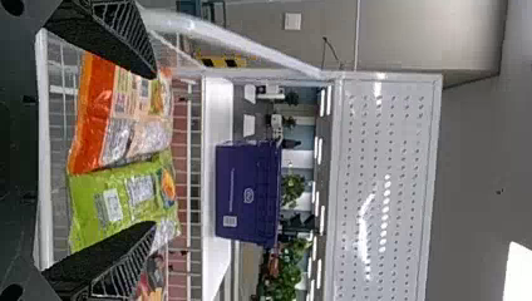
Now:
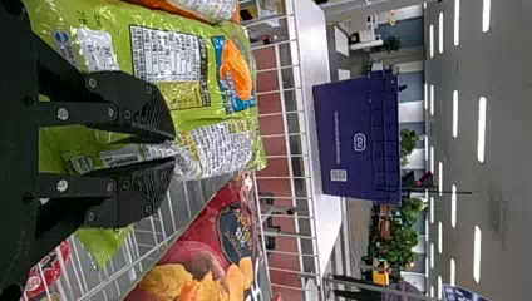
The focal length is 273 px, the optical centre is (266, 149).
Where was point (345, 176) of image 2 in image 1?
[235, 222]
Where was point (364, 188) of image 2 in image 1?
[249, 234]
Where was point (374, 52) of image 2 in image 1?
[277, 102]
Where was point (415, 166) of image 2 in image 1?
[303, 208]
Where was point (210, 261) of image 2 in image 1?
[138, 290]
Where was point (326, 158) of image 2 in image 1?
[221, 207]
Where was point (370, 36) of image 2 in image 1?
[275, 90]
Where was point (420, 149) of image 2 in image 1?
[308, 193]
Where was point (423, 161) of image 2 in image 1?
[310, 204]
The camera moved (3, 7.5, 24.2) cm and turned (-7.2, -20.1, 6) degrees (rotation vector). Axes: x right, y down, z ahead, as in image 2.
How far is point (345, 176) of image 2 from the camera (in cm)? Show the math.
Match in image 1: (235, 222)
Lens distortion: small
With the camera's turn undone = (235, 222) rotated by (7.2, 20.1, -6) degrees = (338, 185)
Shift in y = 185 - 176 = 9 px, too small to triangulate
Depth ~ 117.2 cm
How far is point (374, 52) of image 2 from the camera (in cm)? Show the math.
Match in image 1: (277, 102)
Lens distortion: small
With the camera's turn undone = (277, 102) rotated by (7.2, 20.1, -6) degrees = (373, 54)
Shift in y = 54 - 52 = 2 px, too small to triangulate
Depth ~ 1013.3 cm
